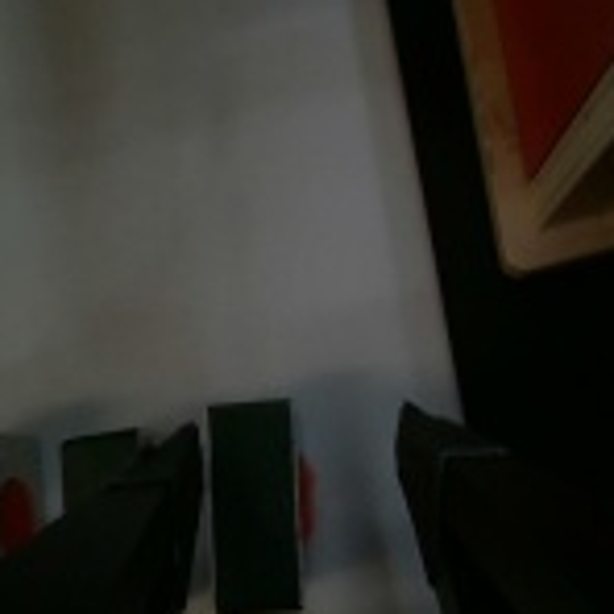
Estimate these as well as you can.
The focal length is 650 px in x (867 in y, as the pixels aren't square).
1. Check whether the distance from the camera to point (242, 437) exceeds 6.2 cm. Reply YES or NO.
YES.
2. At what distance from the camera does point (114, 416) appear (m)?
0.189
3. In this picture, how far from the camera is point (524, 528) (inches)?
3.6
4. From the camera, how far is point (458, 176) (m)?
0.196
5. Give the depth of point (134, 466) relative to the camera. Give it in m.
0.116
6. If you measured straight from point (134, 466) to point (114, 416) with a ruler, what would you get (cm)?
7.7
